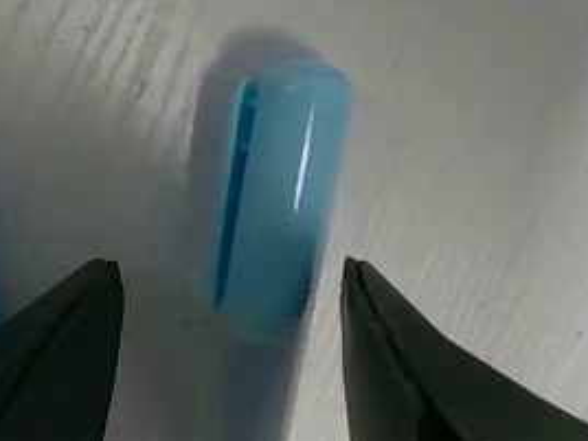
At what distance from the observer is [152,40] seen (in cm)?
14.1

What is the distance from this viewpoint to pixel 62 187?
0.463 feet

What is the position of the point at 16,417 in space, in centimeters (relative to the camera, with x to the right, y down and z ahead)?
(-2.9, 2.1, 9.0)

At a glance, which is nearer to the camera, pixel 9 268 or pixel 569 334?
pixel 9 268

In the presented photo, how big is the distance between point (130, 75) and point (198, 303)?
4.3 cm

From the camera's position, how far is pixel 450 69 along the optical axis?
16.4cm

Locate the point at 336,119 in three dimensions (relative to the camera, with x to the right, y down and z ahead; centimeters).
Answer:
(0.7, -1.7, 14.8)

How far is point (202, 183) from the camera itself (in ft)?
0.494

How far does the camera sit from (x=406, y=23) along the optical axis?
158 millimetres

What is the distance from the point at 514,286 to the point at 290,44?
72mm

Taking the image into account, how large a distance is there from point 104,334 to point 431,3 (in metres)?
0.084

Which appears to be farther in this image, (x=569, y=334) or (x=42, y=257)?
(x=569, y=334)

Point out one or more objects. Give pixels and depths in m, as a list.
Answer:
- thin silvery-blue pen (281, 196): 0.142 m

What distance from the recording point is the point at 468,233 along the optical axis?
0.573ft

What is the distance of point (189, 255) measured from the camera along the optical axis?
0.501 feet

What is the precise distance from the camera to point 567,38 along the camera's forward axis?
0.565ft
